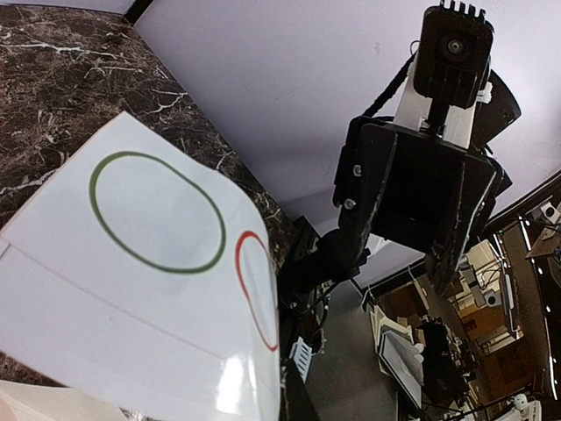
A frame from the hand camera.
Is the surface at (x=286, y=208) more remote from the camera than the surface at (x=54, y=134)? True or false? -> True
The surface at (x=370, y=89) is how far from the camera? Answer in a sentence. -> From the viewpoint of this photo, the surface at (x=370, y=89) is 603 millimeters away.
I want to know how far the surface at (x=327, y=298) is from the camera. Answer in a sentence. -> The distance from the camera to the surface at (x=327, y=298) is 599 millimeters.
